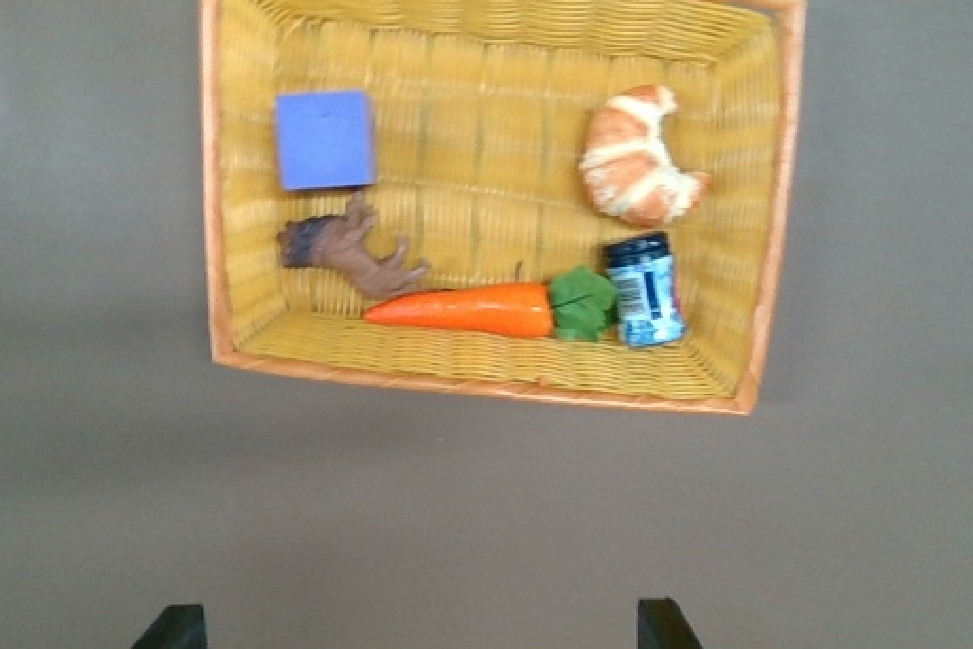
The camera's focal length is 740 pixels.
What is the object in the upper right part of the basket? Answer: A croissant
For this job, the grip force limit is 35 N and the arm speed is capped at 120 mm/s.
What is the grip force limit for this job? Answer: 35 N
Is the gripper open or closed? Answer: The gripper is open.
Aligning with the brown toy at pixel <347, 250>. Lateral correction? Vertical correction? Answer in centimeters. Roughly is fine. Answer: 8 cm to the left, 9 cm up.
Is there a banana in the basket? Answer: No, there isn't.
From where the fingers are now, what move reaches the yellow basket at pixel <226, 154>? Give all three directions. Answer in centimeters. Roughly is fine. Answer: 15 cm to the left, 15 cm up, 35 cm forward.
